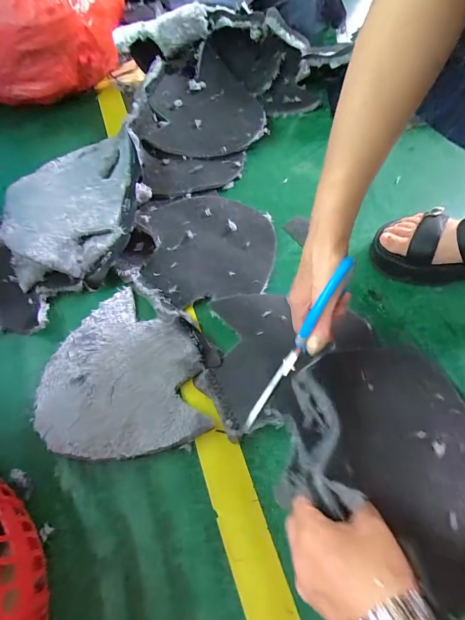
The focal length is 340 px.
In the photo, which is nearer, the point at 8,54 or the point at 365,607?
the point at 365,607

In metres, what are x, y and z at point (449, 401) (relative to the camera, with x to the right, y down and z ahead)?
(0.231, 0.098, 0.357)

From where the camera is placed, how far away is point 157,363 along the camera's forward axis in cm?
42.0

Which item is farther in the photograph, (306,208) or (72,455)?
(306,208)

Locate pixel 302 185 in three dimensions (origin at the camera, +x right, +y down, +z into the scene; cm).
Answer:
(11.9, -21.0, 56.6)

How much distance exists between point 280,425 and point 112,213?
362 mm

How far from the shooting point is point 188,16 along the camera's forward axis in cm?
58.5

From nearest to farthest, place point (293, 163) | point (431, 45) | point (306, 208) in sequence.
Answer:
point (431, 45)
point (306, 208)
point (293, 163)

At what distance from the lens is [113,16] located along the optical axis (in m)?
0.654

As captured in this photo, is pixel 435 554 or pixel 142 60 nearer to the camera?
pixel 435 554

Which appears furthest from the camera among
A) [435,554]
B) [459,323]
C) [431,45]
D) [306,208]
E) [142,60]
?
[142,60]

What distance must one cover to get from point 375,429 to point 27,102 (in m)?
0.823

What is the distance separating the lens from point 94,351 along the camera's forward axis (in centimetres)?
43.2

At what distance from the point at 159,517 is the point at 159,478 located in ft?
0.121

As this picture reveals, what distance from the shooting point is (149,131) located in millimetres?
571

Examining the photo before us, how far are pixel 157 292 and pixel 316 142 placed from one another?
0.412 metres

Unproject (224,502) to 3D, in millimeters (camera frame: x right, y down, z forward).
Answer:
(-9, 207, 362)

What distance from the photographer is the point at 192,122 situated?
598 millimetres

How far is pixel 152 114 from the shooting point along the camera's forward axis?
577 millimetres

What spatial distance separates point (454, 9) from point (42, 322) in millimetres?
509

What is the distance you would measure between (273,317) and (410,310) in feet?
0.625

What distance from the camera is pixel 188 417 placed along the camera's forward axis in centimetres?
38.8

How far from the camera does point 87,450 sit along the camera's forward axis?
0.378 metres
